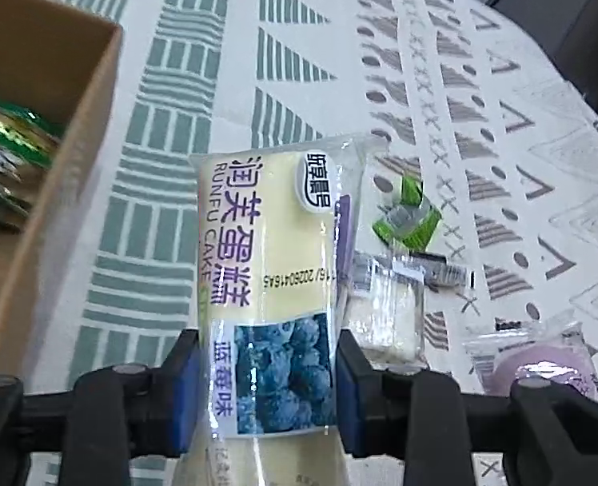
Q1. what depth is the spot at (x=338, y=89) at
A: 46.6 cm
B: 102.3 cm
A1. A

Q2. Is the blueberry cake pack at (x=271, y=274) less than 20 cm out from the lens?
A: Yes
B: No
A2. A

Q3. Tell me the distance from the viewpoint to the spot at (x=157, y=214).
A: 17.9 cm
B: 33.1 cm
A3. B

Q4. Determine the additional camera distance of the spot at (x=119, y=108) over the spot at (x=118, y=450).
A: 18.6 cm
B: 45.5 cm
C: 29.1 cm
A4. C

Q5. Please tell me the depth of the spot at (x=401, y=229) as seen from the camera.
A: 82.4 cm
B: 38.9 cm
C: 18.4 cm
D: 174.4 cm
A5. B

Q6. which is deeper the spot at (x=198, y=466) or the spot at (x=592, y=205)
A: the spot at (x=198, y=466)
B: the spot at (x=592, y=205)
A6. B

